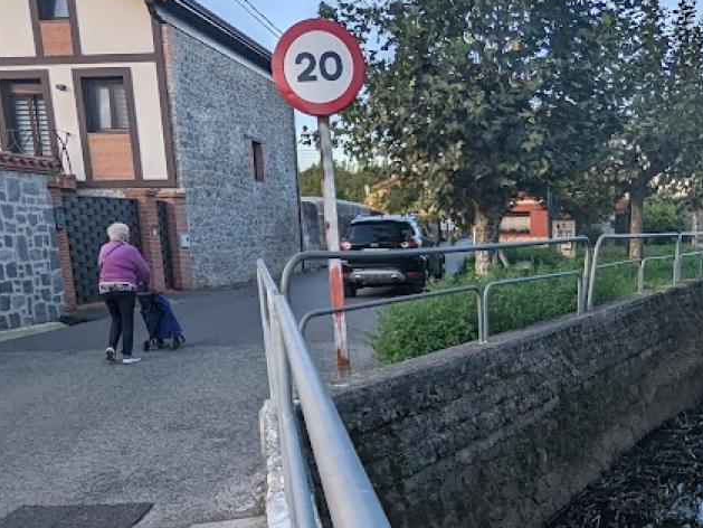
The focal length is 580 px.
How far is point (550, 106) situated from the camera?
7.64m

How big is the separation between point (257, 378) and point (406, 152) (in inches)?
157

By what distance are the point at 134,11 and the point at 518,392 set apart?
515 inches

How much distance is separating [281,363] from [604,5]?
7.99m

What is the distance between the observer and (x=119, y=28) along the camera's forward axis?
47.6 feet

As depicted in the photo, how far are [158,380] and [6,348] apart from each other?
3.37 metres

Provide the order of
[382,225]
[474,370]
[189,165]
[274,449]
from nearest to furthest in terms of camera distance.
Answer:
[274,449]
[474,370]
[382,225]
[189,165]

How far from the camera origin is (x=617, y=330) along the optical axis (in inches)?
263

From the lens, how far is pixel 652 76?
12787mm

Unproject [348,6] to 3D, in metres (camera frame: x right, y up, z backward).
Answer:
(0.05, 3.55, -8.37)

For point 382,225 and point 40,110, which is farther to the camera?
point 40,110

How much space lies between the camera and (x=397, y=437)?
13.3ft

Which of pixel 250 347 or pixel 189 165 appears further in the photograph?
pixel 189 165

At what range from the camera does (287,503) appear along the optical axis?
2.40m

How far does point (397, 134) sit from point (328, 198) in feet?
13.7

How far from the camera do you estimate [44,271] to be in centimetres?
1000

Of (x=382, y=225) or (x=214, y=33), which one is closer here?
(x=382, y=225)

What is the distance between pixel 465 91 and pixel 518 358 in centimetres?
385

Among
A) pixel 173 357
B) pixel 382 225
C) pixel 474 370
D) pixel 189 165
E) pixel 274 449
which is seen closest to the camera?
pixel 274 449

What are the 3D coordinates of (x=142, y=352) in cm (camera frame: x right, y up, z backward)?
(-231, -105, -723)

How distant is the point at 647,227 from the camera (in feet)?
73.1

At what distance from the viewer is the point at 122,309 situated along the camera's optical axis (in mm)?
6840

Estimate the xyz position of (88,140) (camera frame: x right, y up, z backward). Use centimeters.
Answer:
(-575, 277, -1483)
